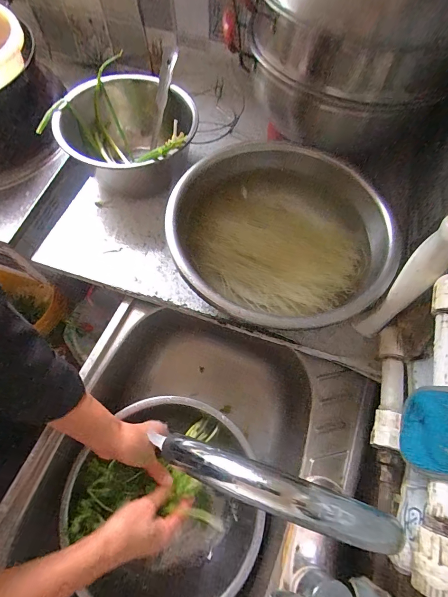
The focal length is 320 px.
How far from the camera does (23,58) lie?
0.689 meters

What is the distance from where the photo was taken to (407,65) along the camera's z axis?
375mm

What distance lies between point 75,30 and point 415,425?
1.047m

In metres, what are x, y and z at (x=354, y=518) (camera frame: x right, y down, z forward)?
(0.073, 0.124, 0.181)

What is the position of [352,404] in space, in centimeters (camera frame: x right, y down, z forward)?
(18.8, 15.4, 47.0)

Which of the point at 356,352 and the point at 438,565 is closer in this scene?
the point at 438,565

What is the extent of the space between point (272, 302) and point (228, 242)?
0.112 metres

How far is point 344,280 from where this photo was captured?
0.458m

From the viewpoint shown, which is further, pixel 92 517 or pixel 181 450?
pixel 92 517

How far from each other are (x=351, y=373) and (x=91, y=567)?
410 millimetres

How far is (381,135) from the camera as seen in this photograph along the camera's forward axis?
497 mm

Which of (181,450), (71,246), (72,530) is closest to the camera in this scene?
(181,450)

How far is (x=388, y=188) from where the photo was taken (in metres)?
0.631

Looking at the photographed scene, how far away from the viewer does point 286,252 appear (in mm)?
484

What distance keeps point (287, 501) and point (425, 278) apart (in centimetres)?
30.2

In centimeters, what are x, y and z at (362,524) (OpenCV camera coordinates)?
(7.8, 12.8, 18.2)

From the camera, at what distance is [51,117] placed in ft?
1.744

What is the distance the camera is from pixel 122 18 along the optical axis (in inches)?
28.33

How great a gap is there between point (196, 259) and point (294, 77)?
0.280 meters

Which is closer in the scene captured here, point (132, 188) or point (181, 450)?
point (181, 450)

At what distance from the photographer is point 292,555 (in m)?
0.365

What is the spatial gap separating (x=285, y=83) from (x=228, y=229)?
0.218 meters

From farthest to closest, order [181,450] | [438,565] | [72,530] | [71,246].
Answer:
[71,246], [72,530], [438,565], [181,450]
